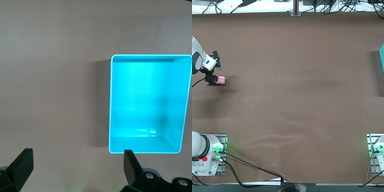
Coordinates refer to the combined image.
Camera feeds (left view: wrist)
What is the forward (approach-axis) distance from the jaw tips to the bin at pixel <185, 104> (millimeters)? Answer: ~319 mm.
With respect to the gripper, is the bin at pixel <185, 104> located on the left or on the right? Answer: Right.
